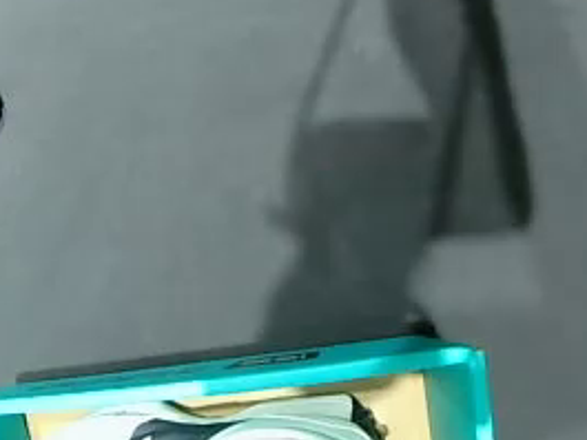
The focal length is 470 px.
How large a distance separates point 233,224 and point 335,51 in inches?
6.81

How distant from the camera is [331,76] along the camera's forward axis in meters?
0.39

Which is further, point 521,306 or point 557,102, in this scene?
point 557,102

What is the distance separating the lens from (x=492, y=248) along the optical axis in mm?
348

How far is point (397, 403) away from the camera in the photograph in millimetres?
326

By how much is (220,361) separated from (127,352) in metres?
0.09

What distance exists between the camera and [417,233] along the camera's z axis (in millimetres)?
356

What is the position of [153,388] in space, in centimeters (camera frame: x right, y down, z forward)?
(-7.2, 7.9, 21.5)

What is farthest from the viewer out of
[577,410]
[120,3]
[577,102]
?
[120,3]

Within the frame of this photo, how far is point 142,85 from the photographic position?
409 millimetres

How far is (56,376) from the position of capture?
0.36 m

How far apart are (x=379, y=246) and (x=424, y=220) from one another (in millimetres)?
41

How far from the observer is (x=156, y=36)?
0.42 meters

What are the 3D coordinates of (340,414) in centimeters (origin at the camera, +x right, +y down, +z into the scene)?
(3.0, 13.7, 31.1)

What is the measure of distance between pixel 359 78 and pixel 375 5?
0.08m

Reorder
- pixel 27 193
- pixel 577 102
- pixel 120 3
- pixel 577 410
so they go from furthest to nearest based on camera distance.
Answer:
1. pixel 120 3
2. pixel 27 193
3. pixel 577 102
4. pixel 577 410

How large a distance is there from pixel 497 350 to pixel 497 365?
0.49 inches

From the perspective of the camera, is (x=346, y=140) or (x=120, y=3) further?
(x=120, y=3)

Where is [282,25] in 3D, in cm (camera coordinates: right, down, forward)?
(-1.7, -18.0, 40.8)

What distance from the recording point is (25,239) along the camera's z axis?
1.286 ft

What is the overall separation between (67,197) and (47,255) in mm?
53

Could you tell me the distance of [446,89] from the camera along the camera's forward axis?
381mm

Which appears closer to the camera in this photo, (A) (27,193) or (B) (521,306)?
(B) (521,306)
